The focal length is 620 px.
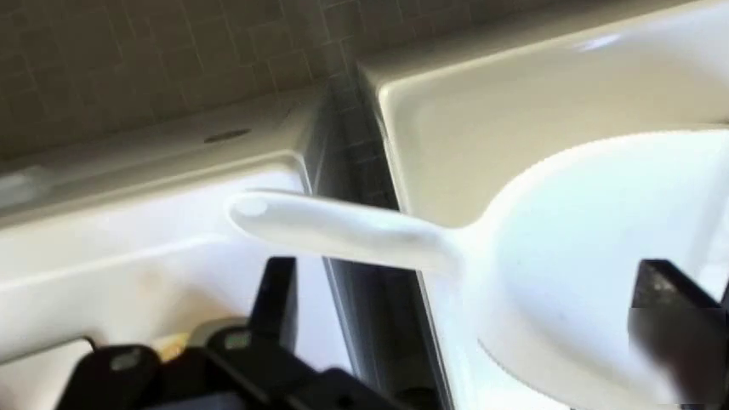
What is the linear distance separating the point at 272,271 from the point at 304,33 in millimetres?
1144

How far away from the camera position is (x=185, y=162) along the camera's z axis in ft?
1.619

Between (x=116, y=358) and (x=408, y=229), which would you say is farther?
(x=408, y=229)

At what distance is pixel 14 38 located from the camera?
121.0 centimetres

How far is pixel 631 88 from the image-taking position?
1.337ft

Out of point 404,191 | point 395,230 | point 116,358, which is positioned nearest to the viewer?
point 116,358

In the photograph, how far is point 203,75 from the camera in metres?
1.242

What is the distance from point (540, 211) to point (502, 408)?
5.93 inches

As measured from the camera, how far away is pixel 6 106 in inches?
48.94

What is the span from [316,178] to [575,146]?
0.600 ft

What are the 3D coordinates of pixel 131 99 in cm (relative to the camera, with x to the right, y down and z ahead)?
(-47.1, -21.4, 124.9)

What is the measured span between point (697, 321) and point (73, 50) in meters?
1.308

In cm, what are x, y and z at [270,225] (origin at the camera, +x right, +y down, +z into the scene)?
(-5.4, 1.2, 35.6)

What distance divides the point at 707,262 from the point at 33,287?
1.485ft

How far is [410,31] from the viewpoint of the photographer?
123.3 cm

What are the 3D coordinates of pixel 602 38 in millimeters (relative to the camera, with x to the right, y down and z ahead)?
(150, -105, 399)

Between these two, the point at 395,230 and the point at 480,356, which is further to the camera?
the point at 480,356

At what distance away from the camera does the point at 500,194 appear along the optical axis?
379mm

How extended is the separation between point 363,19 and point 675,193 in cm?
91.4

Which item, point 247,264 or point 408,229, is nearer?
point 408,229

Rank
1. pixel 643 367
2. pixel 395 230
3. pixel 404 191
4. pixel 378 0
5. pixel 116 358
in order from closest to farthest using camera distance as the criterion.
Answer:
pixel 116 358 < pixel 395 230 < pixel 404 191 < pixel 643 367 < pixel 378 0

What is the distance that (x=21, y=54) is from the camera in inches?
47.98

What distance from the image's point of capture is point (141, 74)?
4.062 ft
